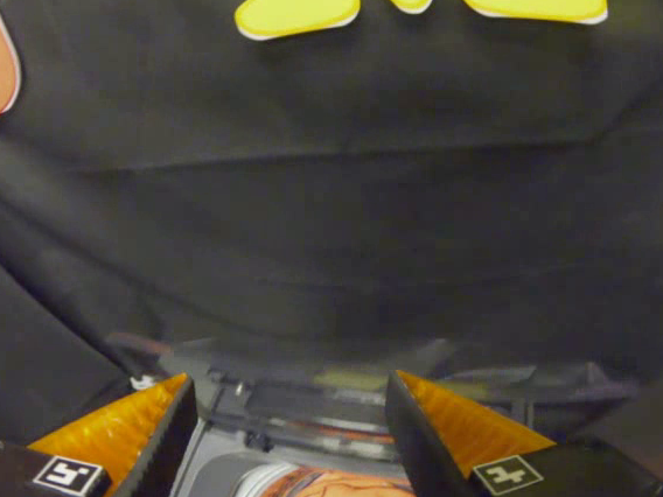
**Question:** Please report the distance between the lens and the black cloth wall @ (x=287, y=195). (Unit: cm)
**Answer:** roughly 49 centimeters

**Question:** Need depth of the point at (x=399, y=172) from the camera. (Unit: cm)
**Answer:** roughly 44 centimeters

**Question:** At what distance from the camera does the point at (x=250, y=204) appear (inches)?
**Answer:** roughly 20 inches

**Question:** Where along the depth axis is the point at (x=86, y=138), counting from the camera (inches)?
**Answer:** roughly 17 inches

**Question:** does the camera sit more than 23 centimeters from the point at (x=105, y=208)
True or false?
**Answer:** true

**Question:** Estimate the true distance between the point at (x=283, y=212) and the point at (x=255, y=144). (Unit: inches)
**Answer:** roughly 5 inches

